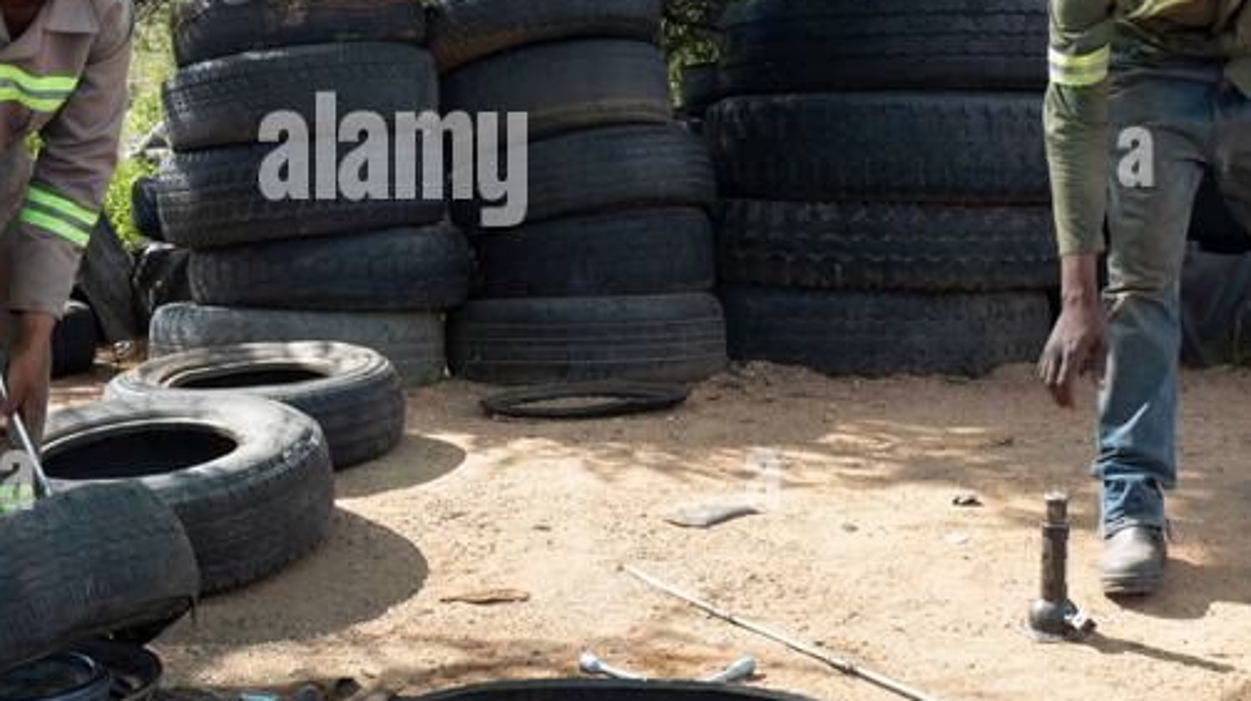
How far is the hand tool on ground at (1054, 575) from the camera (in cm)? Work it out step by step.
Edge pixels: (1062, 493), (1061, 639)
Actual size ≈ 34.0 cm
Size in the image = √((1062 - 1061)² + (639 - 493)²) = 146 px
Focal length ≈ 1950 px
Depth = focal length · actual size / size in the image = 1950 · 34.0 / 146 = 454.1 cm
